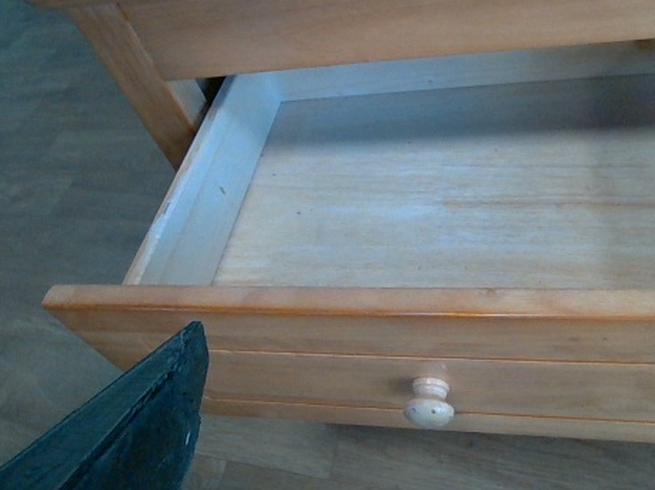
Query: Give the two-axis move, ignoring depth, that centers the gripper on the round knob located at column 427, row 409. (in meters)
Result: right: 0.013 m; down: 0.143 m
Query: How far is the fingertip position from the drawer located at column 492, row 224, in meters?
Result: around 0.293 m
Query: find the forward offset of the round knob located at column 427, row 409 from the fingertips along the tool axis
(in meters)
Result: around 0.106 m
